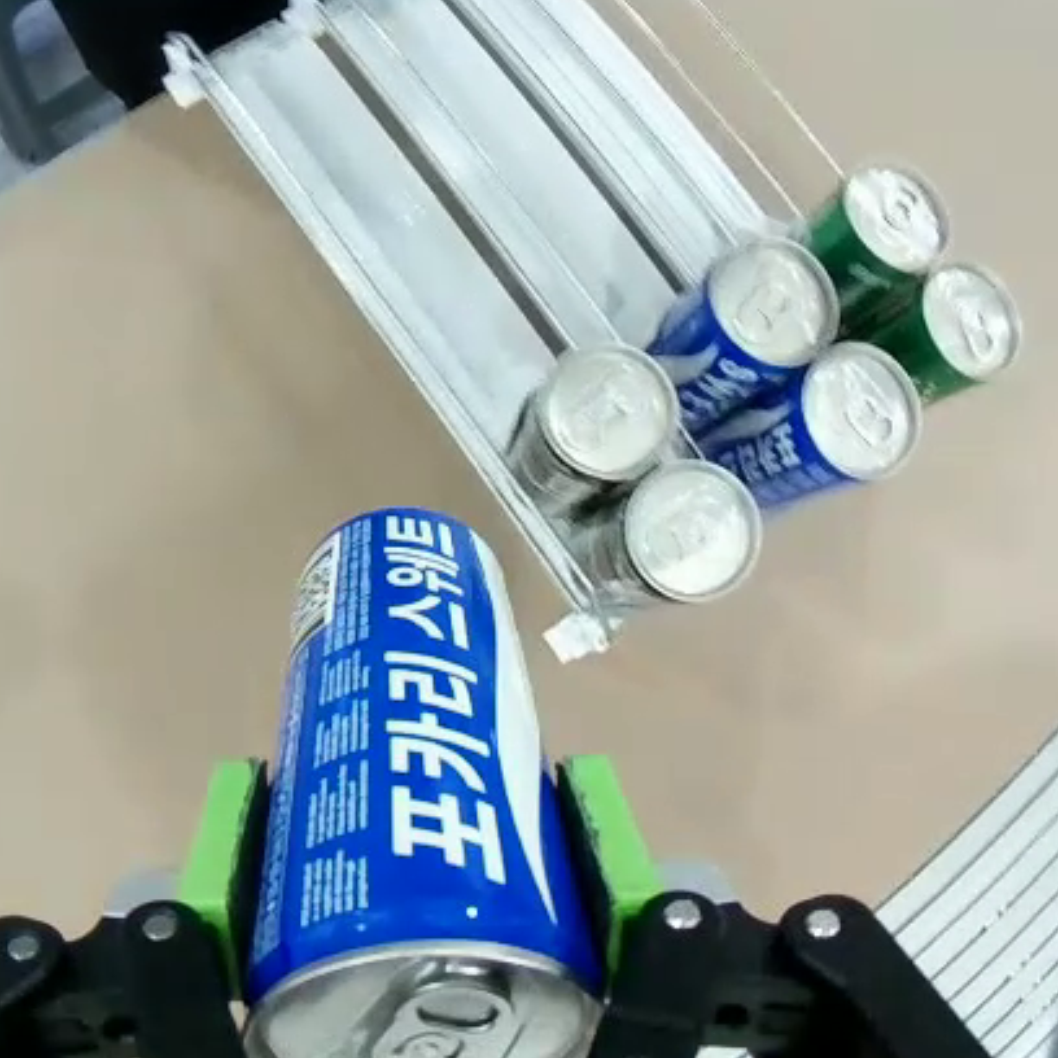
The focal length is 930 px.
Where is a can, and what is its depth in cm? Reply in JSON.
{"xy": [423, 965], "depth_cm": 9.8}
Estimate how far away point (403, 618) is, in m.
0.16
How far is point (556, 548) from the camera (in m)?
0.44
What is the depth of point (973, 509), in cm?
46.7
